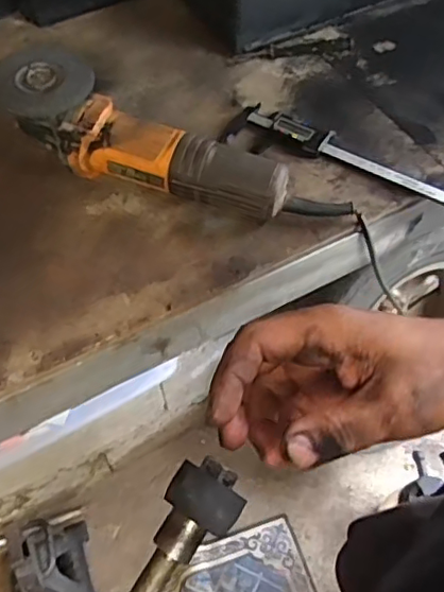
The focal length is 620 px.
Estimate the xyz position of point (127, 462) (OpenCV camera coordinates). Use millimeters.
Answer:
(-220, 380, 1457)

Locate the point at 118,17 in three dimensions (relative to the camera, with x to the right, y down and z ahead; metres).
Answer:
(-0.136, -0.367, 0.776)

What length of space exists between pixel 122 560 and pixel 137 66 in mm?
1058

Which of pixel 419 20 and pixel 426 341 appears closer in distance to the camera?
pixel 426 341

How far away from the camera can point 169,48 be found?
0.728m

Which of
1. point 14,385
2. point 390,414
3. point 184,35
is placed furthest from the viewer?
point 184,35

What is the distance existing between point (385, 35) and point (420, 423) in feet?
1.970

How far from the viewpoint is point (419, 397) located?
0.295m

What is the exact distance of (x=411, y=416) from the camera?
0.955 ft

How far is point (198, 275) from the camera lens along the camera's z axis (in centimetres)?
54.5

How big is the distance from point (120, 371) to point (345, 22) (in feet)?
1.689

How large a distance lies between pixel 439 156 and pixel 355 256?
0.137 m

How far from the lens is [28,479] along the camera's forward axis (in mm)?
1286

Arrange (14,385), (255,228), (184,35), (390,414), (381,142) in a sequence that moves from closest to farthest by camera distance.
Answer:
(390,414) → (14,385) → (255,228) → (381,142) → (184,35)

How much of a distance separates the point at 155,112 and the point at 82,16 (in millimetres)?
211

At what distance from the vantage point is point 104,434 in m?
1.318

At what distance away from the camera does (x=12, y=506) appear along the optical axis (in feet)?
4.348

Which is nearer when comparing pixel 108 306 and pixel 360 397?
pixel 360 397

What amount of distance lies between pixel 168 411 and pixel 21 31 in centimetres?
84.3

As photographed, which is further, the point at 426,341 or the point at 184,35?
the point at 184,35

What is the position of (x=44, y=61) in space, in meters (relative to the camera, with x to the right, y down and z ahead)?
(-0.170, -0.225, 0.564)

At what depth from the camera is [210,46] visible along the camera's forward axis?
2.375 feet

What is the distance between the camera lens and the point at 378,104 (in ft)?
2.196
